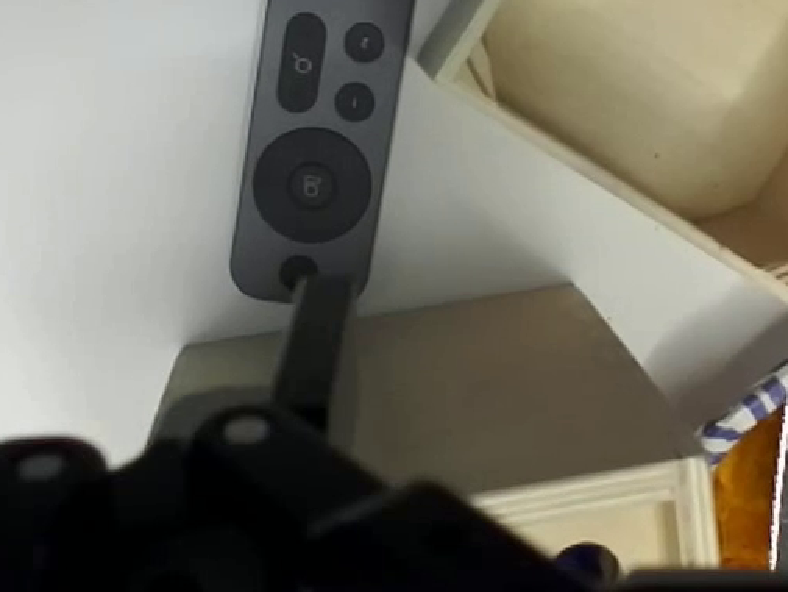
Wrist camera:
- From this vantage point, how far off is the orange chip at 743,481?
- 39.5 centimeters.
